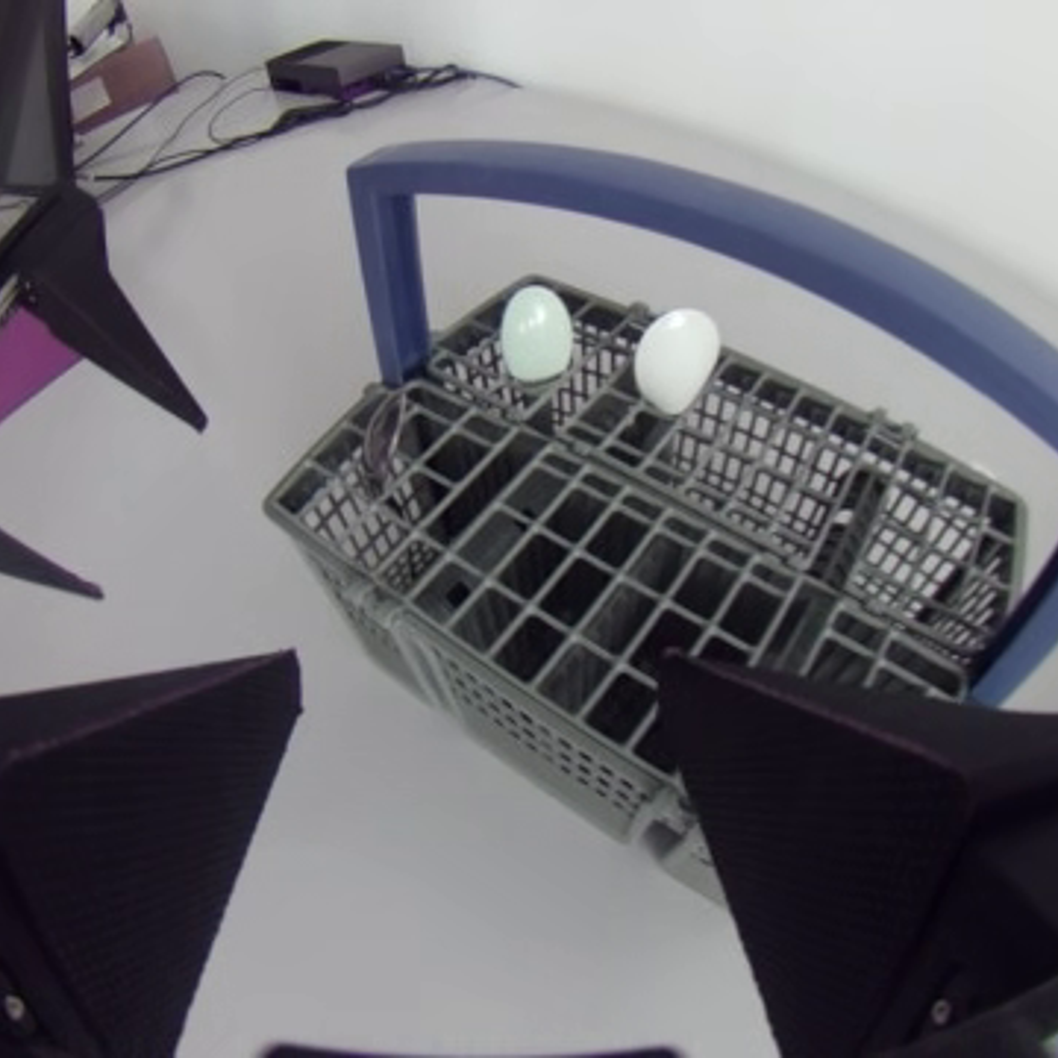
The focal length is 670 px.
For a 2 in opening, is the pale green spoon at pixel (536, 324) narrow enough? yes
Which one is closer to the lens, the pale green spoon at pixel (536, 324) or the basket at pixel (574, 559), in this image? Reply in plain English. Of the pale green spoon at pixel (536, 324) and the basket at pixel (574, 559), the lower depth value goes to the basket.
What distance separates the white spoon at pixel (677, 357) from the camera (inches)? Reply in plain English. Judging by eye, the white spoon at pixel (677, 357) is 7.2 in from the camera.
